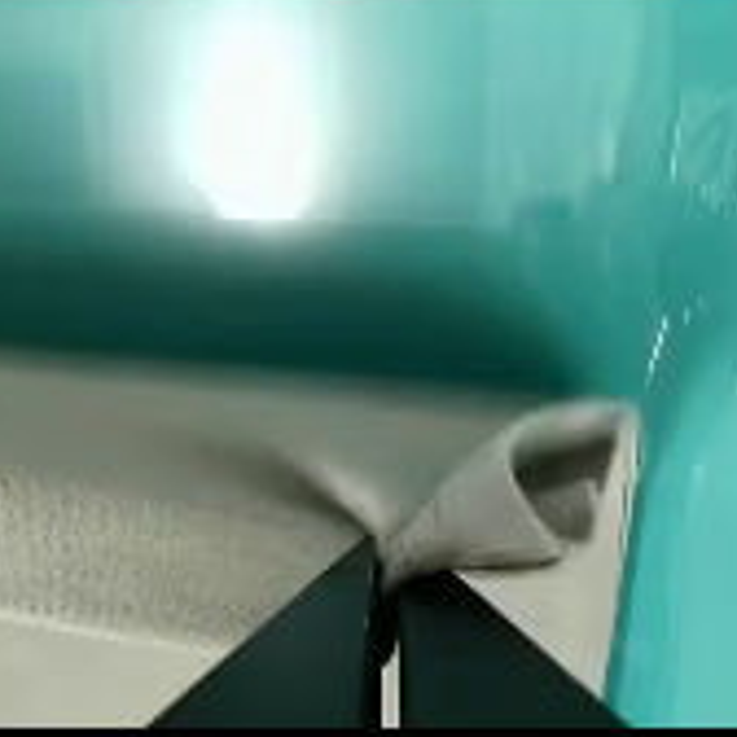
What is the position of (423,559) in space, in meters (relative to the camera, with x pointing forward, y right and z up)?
(0.150, 0.008, -0.029)

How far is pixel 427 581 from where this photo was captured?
0.144 m

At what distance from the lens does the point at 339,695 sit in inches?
4.44

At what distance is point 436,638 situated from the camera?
12.4 cm

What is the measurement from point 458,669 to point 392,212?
144 mm

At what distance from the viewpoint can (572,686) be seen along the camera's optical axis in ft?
0.361

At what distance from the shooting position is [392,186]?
0.238m

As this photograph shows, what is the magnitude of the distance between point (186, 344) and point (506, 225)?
85 mm

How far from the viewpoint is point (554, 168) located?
23.1cm

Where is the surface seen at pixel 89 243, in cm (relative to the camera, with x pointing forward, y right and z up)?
(25.3, -7.0, 3.2)

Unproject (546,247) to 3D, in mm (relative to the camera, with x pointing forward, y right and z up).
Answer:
(236, 41, 28)

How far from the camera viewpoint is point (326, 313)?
24.8cm

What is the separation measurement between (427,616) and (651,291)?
0.130 meters

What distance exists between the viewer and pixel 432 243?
0.240m

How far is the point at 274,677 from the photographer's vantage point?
0.113 m
